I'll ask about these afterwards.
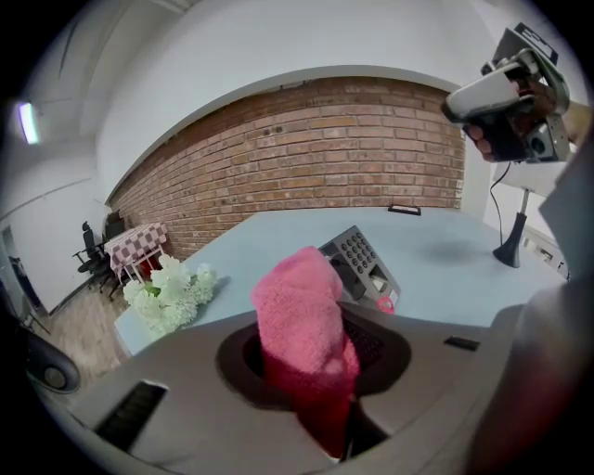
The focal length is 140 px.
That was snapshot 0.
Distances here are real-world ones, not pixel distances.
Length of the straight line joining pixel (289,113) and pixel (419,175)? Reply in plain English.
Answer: Pixel (289,113) and pixel (419,175) sit about 733 mm from each other.
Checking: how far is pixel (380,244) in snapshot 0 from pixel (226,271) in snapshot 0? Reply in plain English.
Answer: The direct distance between pixel (380,244) in snapshot 0 and pixel (226,271) in snapshot 0 works out to 400 mm.
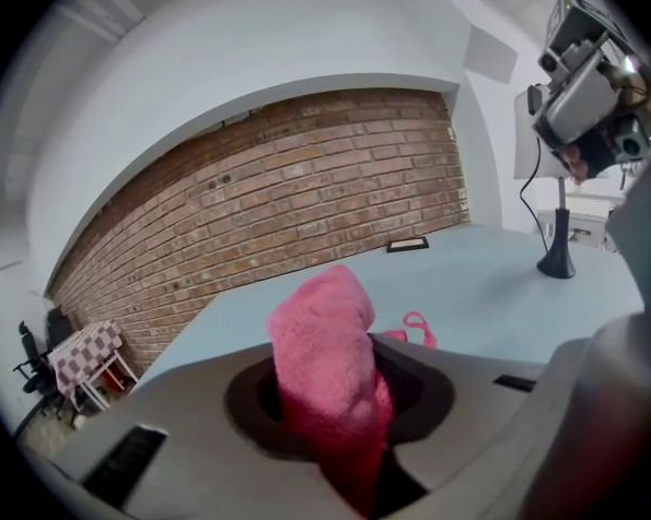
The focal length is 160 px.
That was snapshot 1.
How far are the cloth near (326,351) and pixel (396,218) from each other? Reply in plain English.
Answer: The direct distance between the cloth near (326,351) and pixel (396,218) works out to 670 mm.
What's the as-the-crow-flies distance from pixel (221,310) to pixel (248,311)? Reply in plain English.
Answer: From pixel (221,310) to pixel (248,311) it is 125 mm.
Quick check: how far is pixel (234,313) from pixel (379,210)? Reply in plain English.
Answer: Pixel (234,313) and pixel (379,210) are 632 mm apart.
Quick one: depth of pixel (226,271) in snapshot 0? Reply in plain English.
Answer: Judging by eye, pixel (226,271) in snapshot 0 is 308 mm from the camera.
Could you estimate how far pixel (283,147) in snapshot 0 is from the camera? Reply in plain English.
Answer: The distance between the camera and pixel (283,147) in snapshot 0 comes out to 647 mm.
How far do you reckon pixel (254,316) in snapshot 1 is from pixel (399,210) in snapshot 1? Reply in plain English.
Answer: As the crow flies, pixel (254,316) in snapshot 1 to pixel (399,210) in snapshot 1 is 643 mm.
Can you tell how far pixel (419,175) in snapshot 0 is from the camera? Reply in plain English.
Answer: Pixel (419,175) in snapshot 0 lies at roughly 568 mm from the camera.
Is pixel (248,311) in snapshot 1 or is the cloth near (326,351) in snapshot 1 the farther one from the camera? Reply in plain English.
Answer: As for pixel (248,311) in snapshot 1 and the cloth near (326,351) in snapshot 1, the farther away is pixel (248,311) in snapshot 1.
